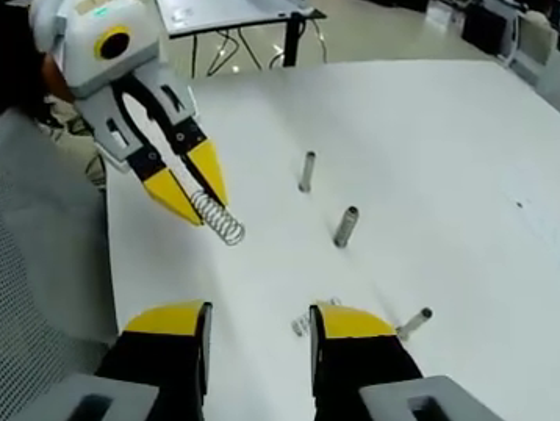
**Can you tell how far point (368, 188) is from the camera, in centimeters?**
44 centimeters

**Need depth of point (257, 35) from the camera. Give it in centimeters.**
277 centimeters

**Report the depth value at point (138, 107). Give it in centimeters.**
51 centimeters

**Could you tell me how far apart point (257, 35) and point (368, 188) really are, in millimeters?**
2843 millimeters

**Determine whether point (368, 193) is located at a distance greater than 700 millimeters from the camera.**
No

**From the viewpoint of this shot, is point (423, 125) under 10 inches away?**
No

